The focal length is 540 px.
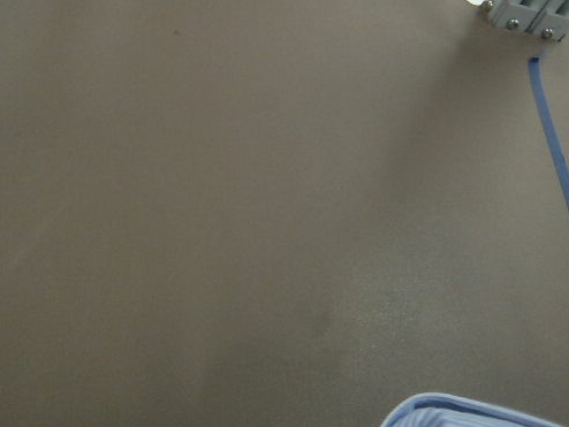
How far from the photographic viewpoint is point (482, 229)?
0.332m

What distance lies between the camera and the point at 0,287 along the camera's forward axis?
240 millimetres

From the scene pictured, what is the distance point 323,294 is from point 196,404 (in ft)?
0.286

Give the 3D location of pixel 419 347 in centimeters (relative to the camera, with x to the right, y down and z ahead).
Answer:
(6.9, 6.9, 27.6)

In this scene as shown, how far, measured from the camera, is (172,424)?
0.225 m

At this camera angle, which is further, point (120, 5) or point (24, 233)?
point (120, 5)

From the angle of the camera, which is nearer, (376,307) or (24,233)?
(24,233)

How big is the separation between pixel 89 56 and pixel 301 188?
15.6cm

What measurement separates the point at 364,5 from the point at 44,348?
0.351 m

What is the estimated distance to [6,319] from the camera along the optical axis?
0.762 ft

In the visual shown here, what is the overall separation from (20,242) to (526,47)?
41.1 cm

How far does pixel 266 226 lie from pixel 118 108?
0.114 meters

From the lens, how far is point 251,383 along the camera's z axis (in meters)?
0.243

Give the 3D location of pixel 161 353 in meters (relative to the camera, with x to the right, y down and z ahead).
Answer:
(-0.056, 0.064, 0.240)

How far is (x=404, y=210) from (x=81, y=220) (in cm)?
18.5

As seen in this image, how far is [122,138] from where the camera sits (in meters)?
0.304

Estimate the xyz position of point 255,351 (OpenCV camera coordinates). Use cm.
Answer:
(-1.4, 6.6, 25.2)

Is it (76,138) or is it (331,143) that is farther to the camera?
(331,143)

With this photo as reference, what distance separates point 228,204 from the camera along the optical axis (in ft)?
0.975

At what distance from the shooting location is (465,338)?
11.24 inches

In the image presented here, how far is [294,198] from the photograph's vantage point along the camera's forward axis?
31.1 cm

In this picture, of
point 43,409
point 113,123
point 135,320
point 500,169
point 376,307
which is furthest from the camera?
point 500,169

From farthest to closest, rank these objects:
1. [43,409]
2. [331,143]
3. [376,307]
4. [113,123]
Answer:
1. [331,143]
2. [113,123]
3. [376,307]
4. [43,409]
